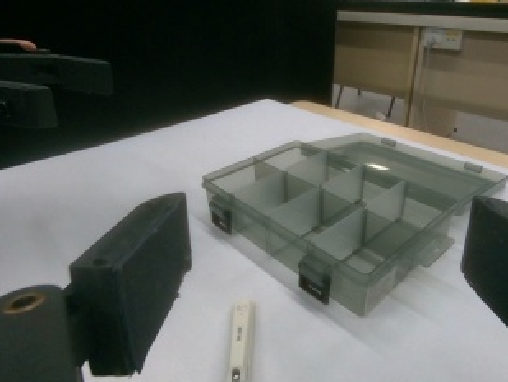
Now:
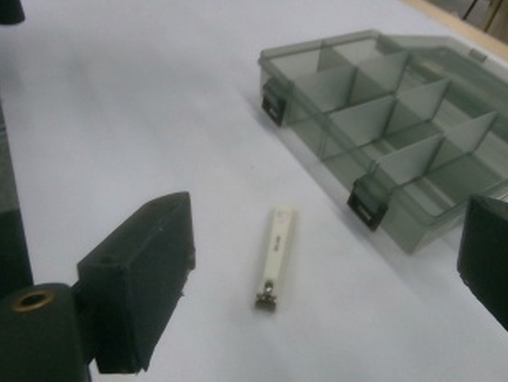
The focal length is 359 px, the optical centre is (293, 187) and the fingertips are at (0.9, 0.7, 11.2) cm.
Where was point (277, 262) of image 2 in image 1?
[240, 350]
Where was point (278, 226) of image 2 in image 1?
[238, 318]
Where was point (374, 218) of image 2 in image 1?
[323, 291]
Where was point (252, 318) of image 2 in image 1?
out of view
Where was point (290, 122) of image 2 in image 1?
[239, 229]
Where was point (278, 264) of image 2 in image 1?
[242, 351]
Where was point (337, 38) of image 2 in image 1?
[266, 153]
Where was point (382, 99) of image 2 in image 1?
[309, 192]
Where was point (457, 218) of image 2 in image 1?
[393, 271]
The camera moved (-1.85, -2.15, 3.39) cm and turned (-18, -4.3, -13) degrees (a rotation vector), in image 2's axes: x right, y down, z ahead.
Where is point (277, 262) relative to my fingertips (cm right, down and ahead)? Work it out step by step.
Same point in image 1: (240, 350)
Lens distortion: small
Corrected for the turn = (240, 350) rotated by (18, 4.3, 13) degrees = (250, 216)
Shift in y = 216 - 262 = -46 px
Pixels from centre = 216 - 187 = 29 px
Depth = (focal length * move down - pixels from centre * move ahead) / shift = (359 * (-2.15) - 29 * 3.39) / (-46) = (-771.85 - 98.31) / (-46) = -870.16 / (-46) = 18.9 cm
Right of the camera = (x - centre x) * depth / focal length = (277 - 293) * 18.9 / 359 = -0.8 cm
Down from the camera = (y - centre y) * depth / focal length = (262 - 187) * 18.9 / 359 = 3.9 cm
From the fingertips = (right, down, depth) - fingertips = (-0.8, 3.9, 18.9) - (0.9, 0.7, 11.2) = (-1.7, 3.2, 7.7) cm
Is that point where the fingertips would close? no
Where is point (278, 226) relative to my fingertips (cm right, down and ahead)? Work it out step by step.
Same point in image 1: (238, 318)
Lens distortion: small
Corrected for the turn = (238, 318) rotated by (18, 4.3, 13) degrees = (254, 189)
Shift in y = 189 - 226 = -37 px
Pixels from centre = 189 - 187 = 2 px
Depth = (focal length * move down - pixels from centre * move ahead) / shift = (359 * (-2.15) - 2 * 3.39) / (-37) = (-771.85 - 6.78) / (-37) = -778.63 / (-37) = 21.0 cm
Right of the camera = (x - centre x) * depth / focal length = (278 - 293) * 21.0 / 359 = -0.9 cm
Down from the camera = (y - centre y) * depth / focal length = (226 - 187) * 21.0 / 359 = 2.3 cm
From the fingertips = (right, down, depth) - fingertips = (-0.9, 2.3, 21.0) - (0.9, 0.7, 11.2) = (-1.8, 1.6, 9.8) cm
Is that point where the fingertips would close? no
